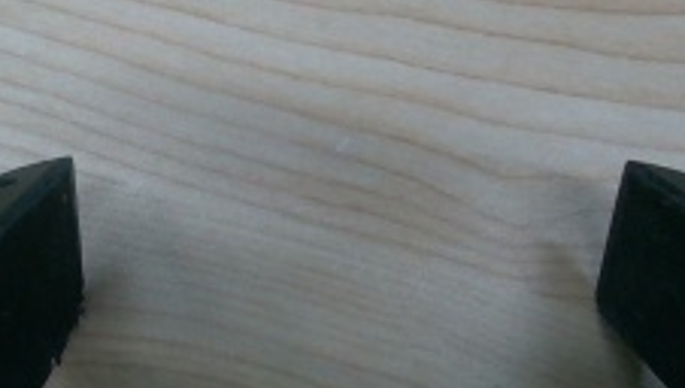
farther from viewpoint point (225, 68) vs point (104, 310): point (225, 68)
nearest to cam (point (568, 53)|point (77, 292)): point (77, 292)
point (386, 231) depth estimate: 10.7 centimeters
depth at point (516, 80): 12.3 centimeters
camera depth of point (316, 192): 10.9 centimeters
